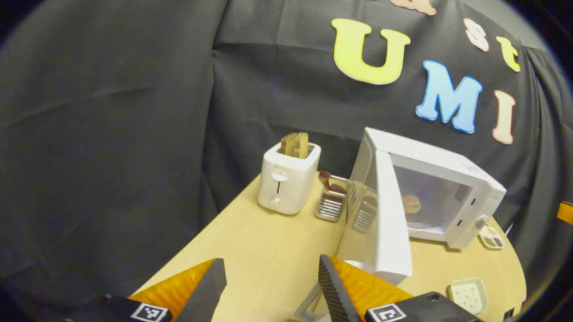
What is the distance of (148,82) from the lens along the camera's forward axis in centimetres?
51.3

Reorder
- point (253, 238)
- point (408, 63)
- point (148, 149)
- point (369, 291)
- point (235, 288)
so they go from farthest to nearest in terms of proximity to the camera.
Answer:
1. point (408, 63)
2. point (148, 149)
3. point (253, 238)
4. point (235, 288)
5. point (369, 291)

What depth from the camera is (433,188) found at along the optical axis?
1.742 feet

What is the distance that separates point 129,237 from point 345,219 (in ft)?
2.440

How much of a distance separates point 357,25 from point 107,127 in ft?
3.362

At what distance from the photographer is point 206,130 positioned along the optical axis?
881 millimetres

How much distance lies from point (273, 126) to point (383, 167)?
0.599 metres

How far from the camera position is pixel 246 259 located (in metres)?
0.396

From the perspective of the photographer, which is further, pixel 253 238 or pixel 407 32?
pixel 407 32

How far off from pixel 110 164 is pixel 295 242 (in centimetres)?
58.3

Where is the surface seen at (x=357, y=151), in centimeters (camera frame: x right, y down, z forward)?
(31.4, -5.1, 88.5)

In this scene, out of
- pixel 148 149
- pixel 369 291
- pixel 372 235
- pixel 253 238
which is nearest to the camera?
pixel 369 291

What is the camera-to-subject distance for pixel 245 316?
26.3 centimetres

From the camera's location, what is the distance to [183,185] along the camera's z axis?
2.581ft

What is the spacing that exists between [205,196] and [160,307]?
915 mm

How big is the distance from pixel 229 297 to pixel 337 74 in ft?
2.956

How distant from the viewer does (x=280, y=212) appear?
1.890ft

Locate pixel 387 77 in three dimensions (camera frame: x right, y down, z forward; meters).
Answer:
(0.438, -0.407, 0.758)

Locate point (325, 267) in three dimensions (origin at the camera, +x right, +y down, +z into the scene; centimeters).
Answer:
(2.8, 8.2, 12.3)

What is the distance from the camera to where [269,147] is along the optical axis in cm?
89.7

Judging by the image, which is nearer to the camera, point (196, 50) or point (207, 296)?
point (207, 296)

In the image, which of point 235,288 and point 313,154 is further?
point 313,154

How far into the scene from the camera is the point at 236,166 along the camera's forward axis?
3.020 ft
